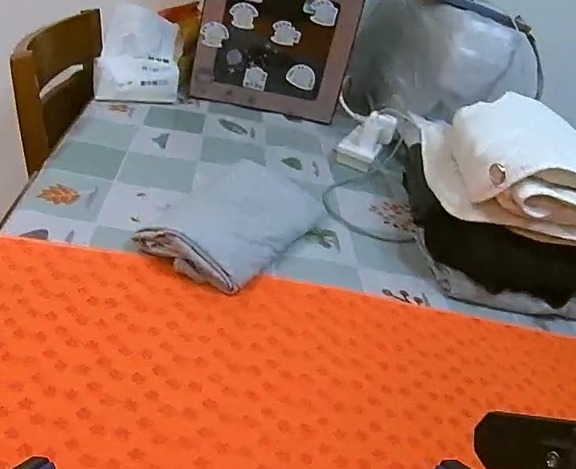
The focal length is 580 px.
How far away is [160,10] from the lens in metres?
1.133

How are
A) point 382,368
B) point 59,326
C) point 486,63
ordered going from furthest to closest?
1. point 486,63
2. point 382,368
3. point 59,326

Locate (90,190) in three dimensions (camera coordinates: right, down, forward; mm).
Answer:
(-230, -55, 652)

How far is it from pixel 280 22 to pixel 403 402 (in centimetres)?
71.2

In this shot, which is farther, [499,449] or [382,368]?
[382,368]

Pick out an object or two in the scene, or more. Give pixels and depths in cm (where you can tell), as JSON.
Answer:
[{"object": "folded grey cloth", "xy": [236, 226], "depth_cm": 58.6}, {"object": "water dispenser", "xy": [287, 16]}, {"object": "orange mat", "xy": [255, 372], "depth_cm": 45.7}, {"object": "cream towel", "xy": [534, 171], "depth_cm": 54.4}]

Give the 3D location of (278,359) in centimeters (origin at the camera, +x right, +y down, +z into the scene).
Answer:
(-0.7, 10.4, 47.6)

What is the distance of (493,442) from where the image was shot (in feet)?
0.504

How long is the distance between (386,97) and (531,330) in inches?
21.91

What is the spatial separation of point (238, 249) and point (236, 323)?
0.084 meters

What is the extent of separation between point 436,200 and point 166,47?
0.555 m

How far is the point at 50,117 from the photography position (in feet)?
2.925

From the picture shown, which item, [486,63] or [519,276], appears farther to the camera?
[486,63]

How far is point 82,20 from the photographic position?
0.990 meters

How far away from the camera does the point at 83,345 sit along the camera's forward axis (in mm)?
434

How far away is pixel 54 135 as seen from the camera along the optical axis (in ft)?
2.821

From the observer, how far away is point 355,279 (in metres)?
0.617

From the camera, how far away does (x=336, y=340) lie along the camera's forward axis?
0.517 meters
